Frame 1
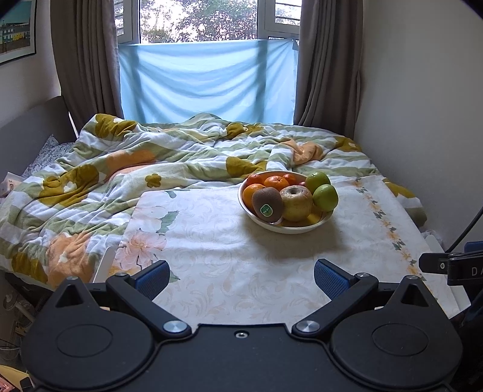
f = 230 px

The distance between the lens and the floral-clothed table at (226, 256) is 368 mm.
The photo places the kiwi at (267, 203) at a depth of 372 mm.
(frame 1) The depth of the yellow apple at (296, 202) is 388 mm.
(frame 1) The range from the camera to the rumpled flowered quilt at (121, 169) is 879 mm.
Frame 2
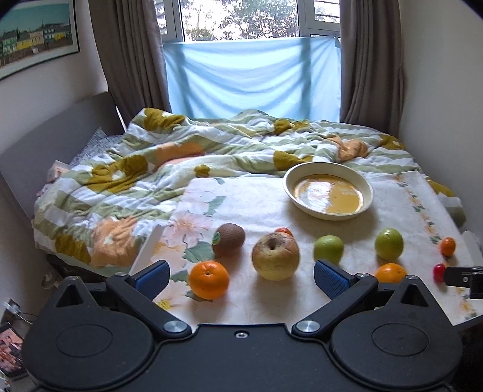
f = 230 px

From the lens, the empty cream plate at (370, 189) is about 421 mm away.
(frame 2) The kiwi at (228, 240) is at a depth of 347 mm.
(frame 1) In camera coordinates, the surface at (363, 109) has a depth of 1224 mm.
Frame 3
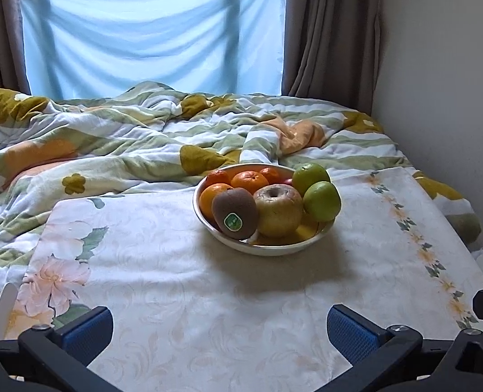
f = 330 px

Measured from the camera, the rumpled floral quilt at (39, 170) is 815 mm away.
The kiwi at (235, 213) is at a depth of 376 mm.
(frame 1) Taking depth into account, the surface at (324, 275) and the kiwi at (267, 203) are 254 mm apart.
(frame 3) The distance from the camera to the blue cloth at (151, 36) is 1426 mm.
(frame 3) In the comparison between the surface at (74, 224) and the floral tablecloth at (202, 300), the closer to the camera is the floral tablecloth at (202, 300).
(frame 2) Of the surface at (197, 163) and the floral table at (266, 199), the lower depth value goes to the floral table at (266, 199).
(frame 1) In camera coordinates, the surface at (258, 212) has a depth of 380 mm.
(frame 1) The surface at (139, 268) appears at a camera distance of 340 mm.
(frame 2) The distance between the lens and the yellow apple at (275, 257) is 288 mm.
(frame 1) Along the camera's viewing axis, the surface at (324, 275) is 123 mm out.
